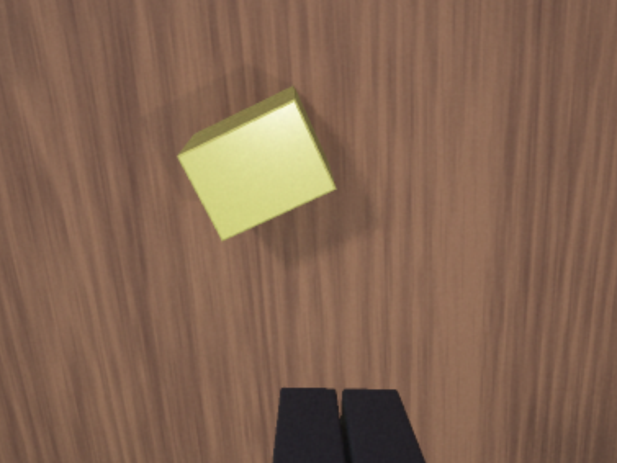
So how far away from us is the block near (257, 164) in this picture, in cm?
I'd estimate 31.7 cm.
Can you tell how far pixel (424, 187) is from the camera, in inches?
Maybe 15.4 in.
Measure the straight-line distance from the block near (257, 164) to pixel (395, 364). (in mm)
Estimated: 177 mm.
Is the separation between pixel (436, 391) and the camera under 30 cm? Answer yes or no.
no
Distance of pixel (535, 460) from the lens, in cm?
45.0 cm or so.
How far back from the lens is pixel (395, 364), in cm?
Close to 42.5 cm.
